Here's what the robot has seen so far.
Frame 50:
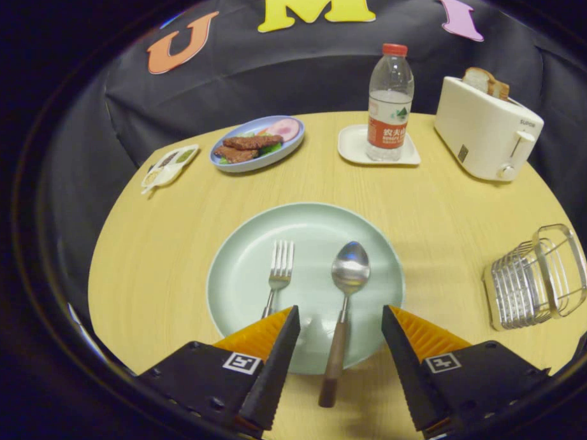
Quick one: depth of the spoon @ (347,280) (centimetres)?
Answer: 19.3
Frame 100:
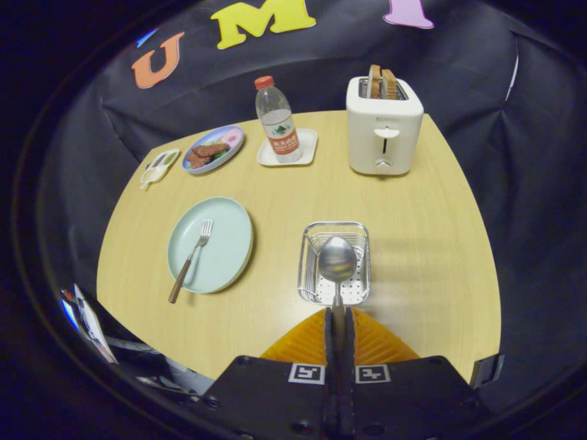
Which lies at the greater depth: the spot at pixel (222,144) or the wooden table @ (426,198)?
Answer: spot at pixel (222,144)
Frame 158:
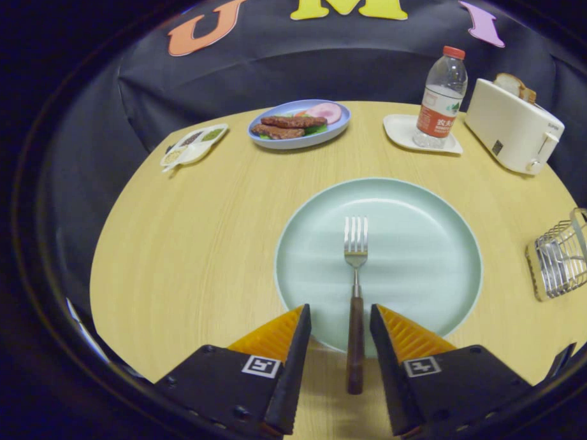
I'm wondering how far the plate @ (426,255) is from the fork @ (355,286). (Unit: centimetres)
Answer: 9.0
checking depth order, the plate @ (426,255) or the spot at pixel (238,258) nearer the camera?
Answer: plate @ (426,255)
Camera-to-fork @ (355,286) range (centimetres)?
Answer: 16.7
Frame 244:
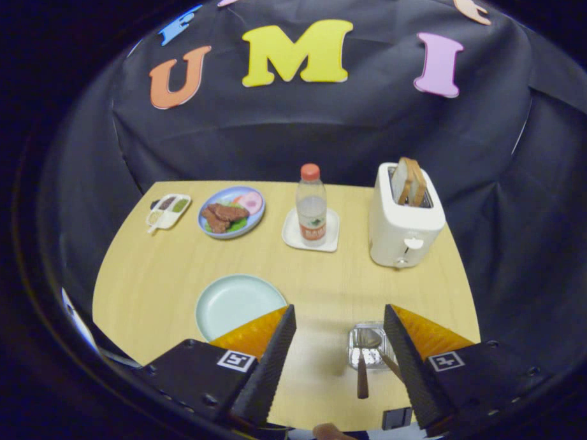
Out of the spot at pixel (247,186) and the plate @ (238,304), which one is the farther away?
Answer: spot at pixel (247,186)
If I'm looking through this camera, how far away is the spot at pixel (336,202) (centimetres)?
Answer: 59.2
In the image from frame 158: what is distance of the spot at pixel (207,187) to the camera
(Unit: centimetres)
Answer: 33.4
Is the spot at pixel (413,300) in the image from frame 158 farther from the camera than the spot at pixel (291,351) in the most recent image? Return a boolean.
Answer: False
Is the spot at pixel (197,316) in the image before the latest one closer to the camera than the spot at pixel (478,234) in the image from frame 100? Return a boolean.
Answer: True
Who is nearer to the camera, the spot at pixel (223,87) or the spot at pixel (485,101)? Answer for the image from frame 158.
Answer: spot at pixel (485,101)
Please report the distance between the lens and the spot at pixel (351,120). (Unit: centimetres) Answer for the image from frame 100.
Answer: 27.3
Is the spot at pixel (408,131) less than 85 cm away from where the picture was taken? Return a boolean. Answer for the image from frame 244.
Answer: True
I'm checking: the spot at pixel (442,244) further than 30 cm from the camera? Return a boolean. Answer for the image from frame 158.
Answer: False
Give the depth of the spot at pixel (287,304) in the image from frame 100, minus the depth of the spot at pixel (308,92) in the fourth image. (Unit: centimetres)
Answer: -22.9
